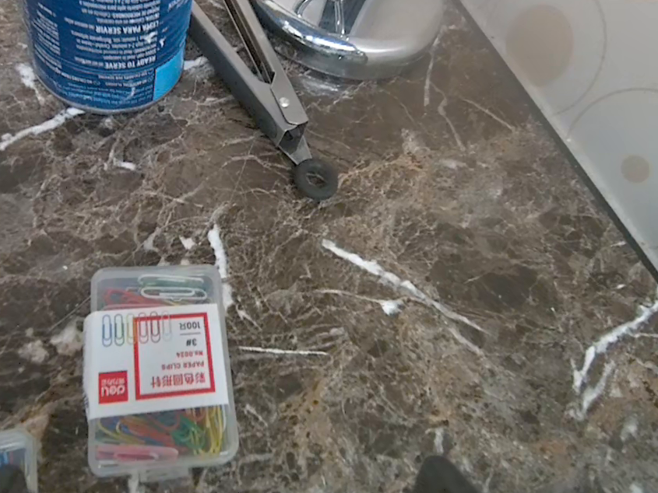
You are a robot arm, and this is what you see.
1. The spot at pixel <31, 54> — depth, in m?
0.232 m
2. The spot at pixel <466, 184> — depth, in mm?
316 mm
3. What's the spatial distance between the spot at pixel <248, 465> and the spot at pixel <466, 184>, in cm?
18.8 cm
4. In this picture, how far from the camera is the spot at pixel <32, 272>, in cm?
20.4 cm
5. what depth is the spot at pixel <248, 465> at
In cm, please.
20.8 cm
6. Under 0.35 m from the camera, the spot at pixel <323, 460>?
Yes
